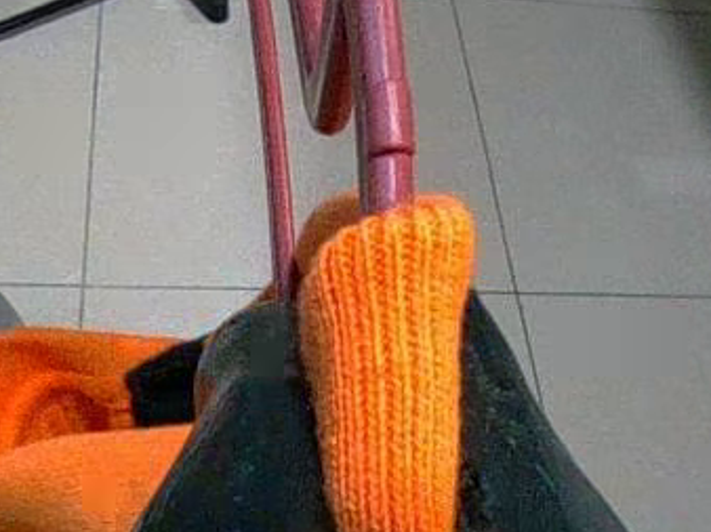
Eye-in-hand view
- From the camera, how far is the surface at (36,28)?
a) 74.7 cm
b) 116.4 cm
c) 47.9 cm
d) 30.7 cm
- b)
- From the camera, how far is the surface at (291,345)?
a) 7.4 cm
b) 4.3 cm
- a)
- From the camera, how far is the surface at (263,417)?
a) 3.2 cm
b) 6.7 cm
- b)
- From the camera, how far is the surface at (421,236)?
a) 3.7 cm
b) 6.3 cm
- b)
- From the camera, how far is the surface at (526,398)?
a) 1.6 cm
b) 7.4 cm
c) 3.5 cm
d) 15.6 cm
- b)
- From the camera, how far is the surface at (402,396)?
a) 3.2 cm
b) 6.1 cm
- b)
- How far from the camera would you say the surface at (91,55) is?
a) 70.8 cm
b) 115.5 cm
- b)
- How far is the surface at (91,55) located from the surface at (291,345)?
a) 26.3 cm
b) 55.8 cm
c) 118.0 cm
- c)
